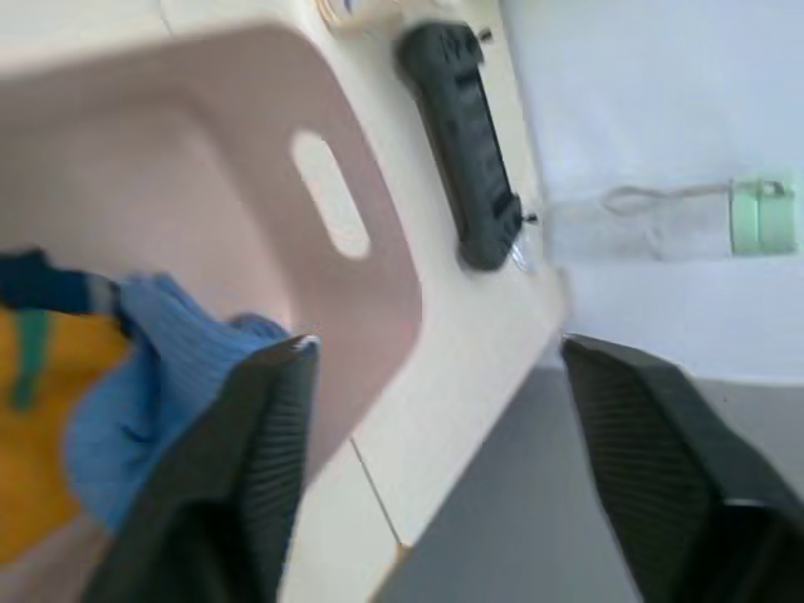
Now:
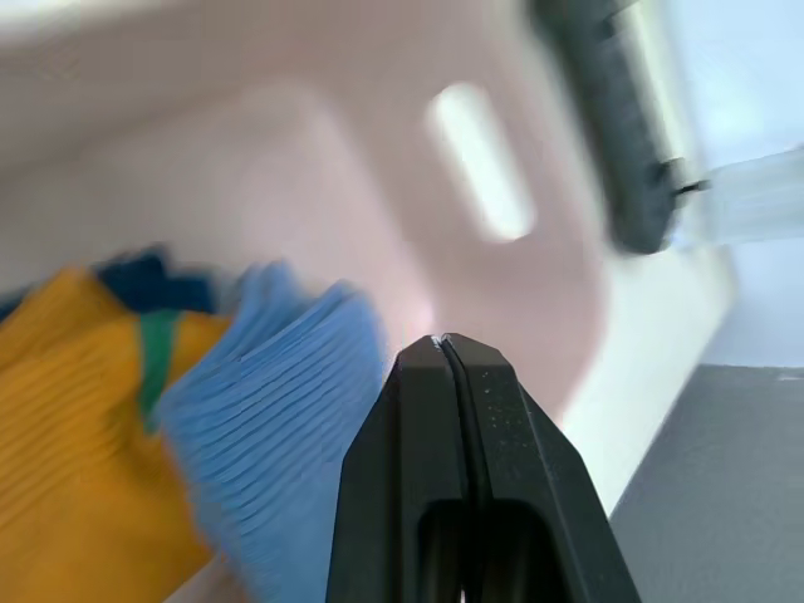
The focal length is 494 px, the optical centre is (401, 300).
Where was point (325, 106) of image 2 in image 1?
[201, 130]
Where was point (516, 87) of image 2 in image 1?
[357, 142]
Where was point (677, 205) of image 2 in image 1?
[519, 232]
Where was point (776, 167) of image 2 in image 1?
[593, 210]
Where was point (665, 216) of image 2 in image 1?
[507, 241]
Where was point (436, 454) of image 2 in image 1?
on the gripper
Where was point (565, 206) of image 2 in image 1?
[396, 236]
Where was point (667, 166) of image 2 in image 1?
[510, 199]
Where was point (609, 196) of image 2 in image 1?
[461, 220]
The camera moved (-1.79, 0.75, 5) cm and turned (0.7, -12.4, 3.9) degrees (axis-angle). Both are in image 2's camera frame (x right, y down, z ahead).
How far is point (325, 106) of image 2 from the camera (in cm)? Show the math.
Match in image 1: (201, 130)
Lens distortion: small
Corrected for the turn = (201, 130) rotated by (-0.7, 12.4, -3.9) degrees = (308, 157)
Shift in y = 157 - 106 = 51 px
Pixels from centre = 157 - 300 = -143 px
Depth = (focal length * move down - pixels from centre * move ahead) / shift = (494 * 0.75 - (-143) * 5) / 51 = (370.5 - (-715)) / 51 = 1085.5 / 51 = 21.3 cm
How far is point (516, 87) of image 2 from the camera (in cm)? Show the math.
Match in image 1: (357, 142)
Lens distortion: small
Corrected for the turn = (357, 142) rotated by (-0.7, 12.4, -3.9) degrees = (454, 148)
Shift in x = 454 - 516 = -62 px
Pixels from centre = 454 - 401 = 53 px
Depth = (focal length * move right - pixels from centre * move ahead) / shift = (494 * (-1.79) - 53 * 5) / (-62) = (-884.26 - 265) / (-62) = -1149.26 / (-62) = 18.5 cm
